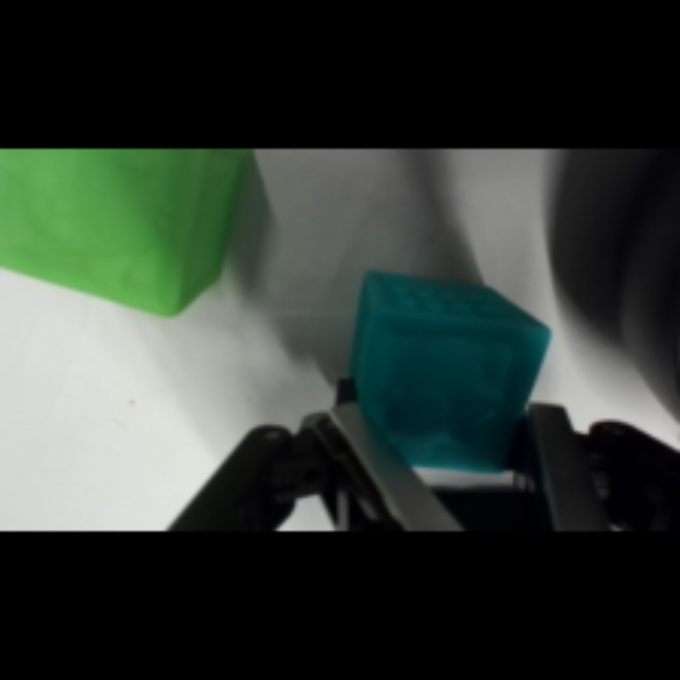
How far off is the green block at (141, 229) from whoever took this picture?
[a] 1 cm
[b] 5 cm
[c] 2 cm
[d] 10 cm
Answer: [d] 10 cm
